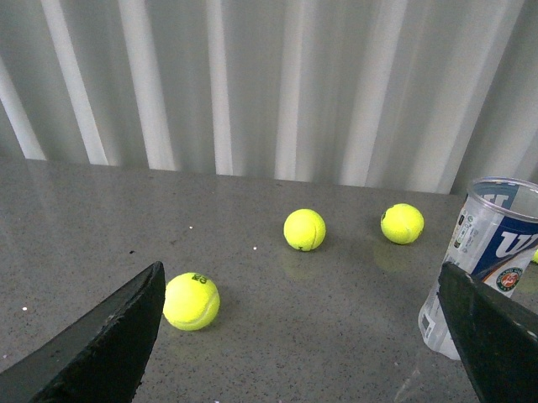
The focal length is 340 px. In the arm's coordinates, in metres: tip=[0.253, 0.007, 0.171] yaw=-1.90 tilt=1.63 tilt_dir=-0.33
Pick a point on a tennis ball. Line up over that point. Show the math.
Tennis ball: at (191, 295)
Going straight down, the gripper lands: below the image
Gap right in the image ≈ -0.089 m
Gap up in the image ≈ 0.212 m
Image right, in the arm's axes = (cos(yaw), sin(yaw)) = (cos(-1.90), sin(-1.90)) = (-0.323, -0.946)
Image up, in the arm's axes = (-sin(yaw), cos(yaw)) = (0.946, -0.323)
Move = gap right · image right + gap up · image up = -0.089 · (-0.323, -0.946) + 0.212 · (0.946, -0.323) = (0.229, 0.016) m
New position = tip + move = (0.253, 0.007) + (0.229, 0.016) = (0.482, 0.023) m
Distance to move = √(0.229² + 0.016²) = 0.230 m
Already lined up (within 0.02 m)? 0.230 ≥ 0.02, so no
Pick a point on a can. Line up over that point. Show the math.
Can: at (493, 241)
Going straight down, the gripper lands: below the image
Gap right in the image ≈ 0.201 m
Gap up in the image ≈ 0.174 m
Image right, in the arm's axes = (cos(yaw), sin(yaw)) = (cos(-1.90), sin(-1.90)) = (-0.323, -0.946)
Image up, in the arm's axes = (-sin(yaw), cos(yaw)) = (0.946, -0.323)
Move = gap right · image right + gap up · image up = 0.201 · (-0.323, -0.946) + 0.174 · (0.946, -0.323) = (0.100, -0.246) m
New position = tip + move = (0.253, 0.007) + (0.100, -0.246) = (0.353, -0.239) m
Distance to move = √(0.100² + (-0.246)²) = 0.266 m
Already lined up (within 0.02 m)? 0.266 ≥ 0.02, so no
